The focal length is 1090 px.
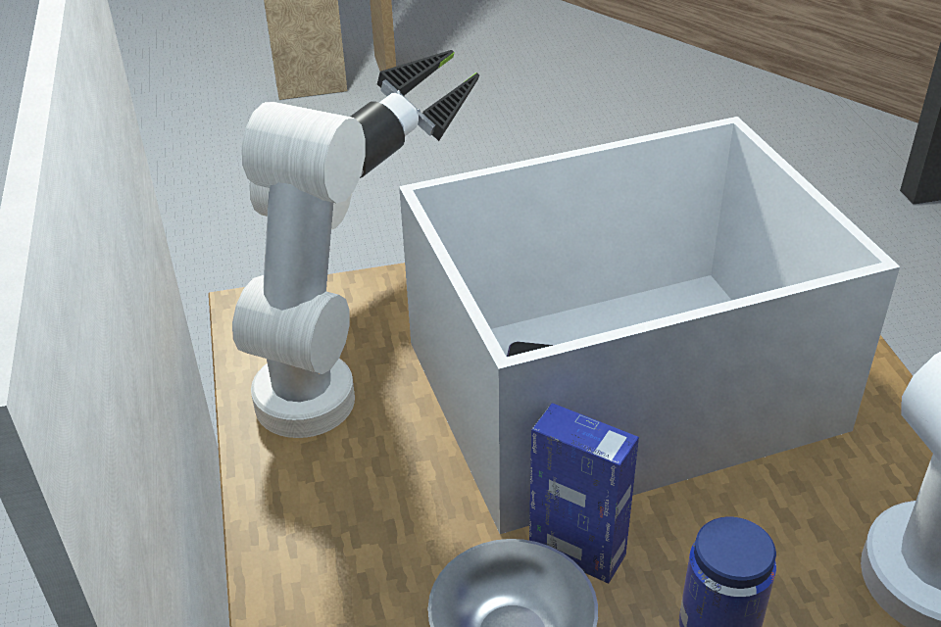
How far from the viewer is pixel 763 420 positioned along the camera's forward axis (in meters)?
1.099

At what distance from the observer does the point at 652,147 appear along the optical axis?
1.213 meters

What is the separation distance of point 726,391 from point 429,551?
32.4cm

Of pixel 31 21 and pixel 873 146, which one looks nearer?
pixel 873 146

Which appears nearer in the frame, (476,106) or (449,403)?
(449,403)

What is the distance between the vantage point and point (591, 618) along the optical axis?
0.949 metres

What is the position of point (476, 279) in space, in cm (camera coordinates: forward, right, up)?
(124.6, 0.7, 3.8)

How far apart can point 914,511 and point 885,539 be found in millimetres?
50

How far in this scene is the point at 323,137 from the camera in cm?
102.9

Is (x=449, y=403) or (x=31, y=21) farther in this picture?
(x=31, y=21)

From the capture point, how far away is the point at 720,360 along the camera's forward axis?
1019 millimetres

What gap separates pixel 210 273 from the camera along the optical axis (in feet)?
9.360

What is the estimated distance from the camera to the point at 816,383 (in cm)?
109.1

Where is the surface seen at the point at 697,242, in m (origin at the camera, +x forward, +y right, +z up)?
(1.327, 0.275, 0.086)

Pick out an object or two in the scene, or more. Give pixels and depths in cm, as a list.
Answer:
- jar [728, 575]: 88.5 cm

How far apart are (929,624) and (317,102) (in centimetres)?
289.9

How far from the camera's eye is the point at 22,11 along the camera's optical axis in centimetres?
413.0

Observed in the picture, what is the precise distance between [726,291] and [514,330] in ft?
0.884
